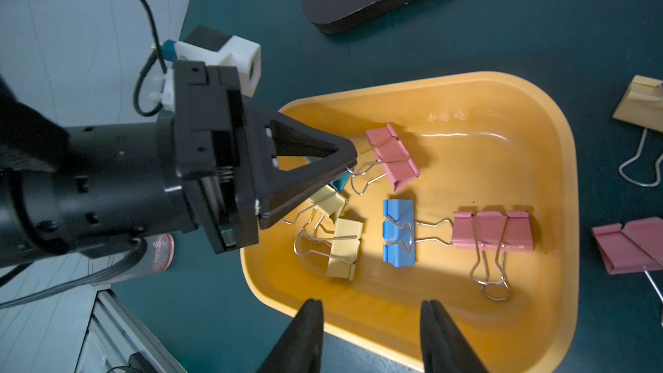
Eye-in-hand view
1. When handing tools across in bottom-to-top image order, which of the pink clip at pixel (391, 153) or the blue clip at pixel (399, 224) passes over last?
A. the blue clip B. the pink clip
B.
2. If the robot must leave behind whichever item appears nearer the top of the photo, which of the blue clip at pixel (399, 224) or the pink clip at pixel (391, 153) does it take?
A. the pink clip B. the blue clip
B.
